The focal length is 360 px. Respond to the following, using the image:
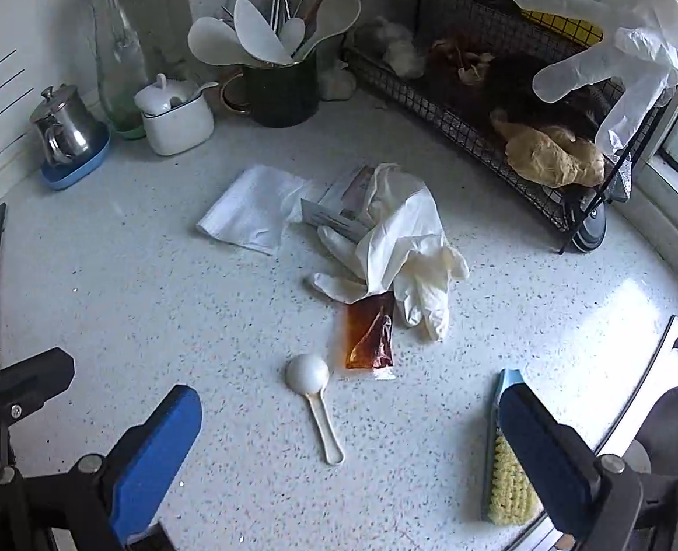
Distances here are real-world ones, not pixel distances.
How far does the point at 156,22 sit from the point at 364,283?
1.384 feet

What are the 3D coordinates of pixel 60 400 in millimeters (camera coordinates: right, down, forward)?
(-247, 108, 227)

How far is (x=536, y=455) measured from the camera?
76mm

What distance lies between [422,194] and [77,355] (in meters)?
0.338

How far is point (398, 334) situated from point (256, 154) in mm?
263

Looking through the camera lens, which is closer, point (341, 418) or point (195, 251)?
point (341, 418)

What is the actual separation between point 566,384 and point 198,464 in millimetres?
284

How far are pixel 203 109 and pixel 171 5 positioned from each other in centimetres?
16.4

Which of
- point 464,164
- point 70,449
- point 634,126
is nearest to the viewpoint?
point 634,126

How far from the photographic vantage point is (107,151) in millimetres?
389

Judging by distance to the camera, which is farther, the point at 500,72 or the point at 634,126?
the point at 500,72

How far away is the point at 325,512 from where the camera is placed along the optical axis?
19.2 cm

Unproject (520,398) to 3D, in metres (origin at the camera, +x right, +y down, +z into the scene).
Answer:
(0.052, 0.036, 0.089)

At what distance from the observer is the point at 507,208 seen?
33.4cm

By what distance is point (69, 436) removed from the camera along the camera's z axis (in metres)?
0.210

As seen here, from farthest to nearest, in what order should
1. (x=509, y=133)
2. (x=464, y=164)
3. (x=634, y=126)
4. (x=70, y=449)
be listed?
(x=464, y=164)
(x=509, y=133)
(x=70, y=449)
(x=634, y=126)

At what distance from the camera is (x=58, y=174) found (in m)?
0.361

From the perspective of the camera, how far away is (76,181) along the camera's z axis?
38.4 cm

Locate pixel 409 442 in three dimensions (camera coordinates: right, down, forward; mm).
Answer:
(47, 113, 217)

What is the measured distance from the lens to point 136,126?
1.327 ft

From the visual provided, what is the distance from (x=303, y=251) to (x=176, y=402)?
225mm

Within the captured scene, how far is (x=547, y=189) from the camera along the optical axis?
29.0cm

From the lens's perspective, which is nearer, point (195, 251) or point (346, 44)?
point (195, 251)
